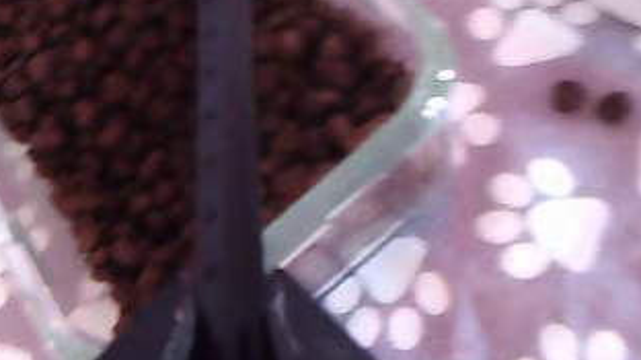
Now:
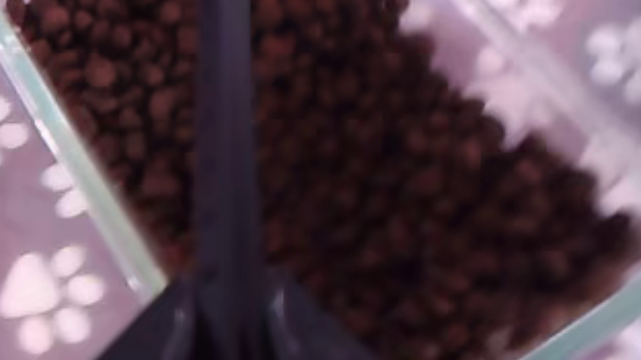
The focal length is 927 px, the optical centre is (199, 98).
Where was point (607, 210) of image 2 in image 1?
[390, 66]
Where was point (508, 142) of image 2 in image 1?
[322, 22]
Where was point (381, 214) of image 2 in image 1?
hidden
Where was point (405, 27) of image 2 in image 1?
out of view
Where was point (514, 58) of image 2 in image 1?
out of view
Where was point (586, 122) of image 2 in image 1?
out of view
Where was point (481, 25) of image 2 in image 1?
out of view
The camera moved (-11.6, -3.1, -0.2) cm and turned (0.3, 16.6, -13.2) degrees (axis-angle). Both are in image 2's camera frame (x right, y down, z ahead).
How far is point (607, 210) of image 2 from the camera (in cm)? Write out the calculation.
In image 1: (390, 66)
Lens distortion: small
Without the rotation = (390, 66) rotated by (-0.3, -16.6, 13.2) degrees = (123, 84)
Parallax in x = 123 - 607 = -484 px
Pixels from centre = 123 - 199 = -76 px
Depth = (focal length × move right - pixels from centre × move ahead) / parallax = (927 × (-11.6) - (-76) × (-0.2)) / (-484) = (-10753.2 - 15.2) / (-484) = -10768.4 / (-484) = 22.2 cm
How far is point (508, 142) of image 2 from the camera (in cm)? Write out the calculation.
In image 1: (322, 22)
Lens distortion: small
Without the rotation = (322, 22) rotated by (-0.3, -16.6, 13.2) degrees = (68, 26)
Parallax in x = 68 - 508 = -440 px
Pixels from centre = 68 - 199 = -131 px
Depth = (focal length × move right - pixels from centre × move ahead) / parallax = (927 × (-11.6) - (-131) × (-0.2)) / (-440) = (-10753.2 - 26.2) / (-440) = -10779.4 / (-440) = 24.5 cm
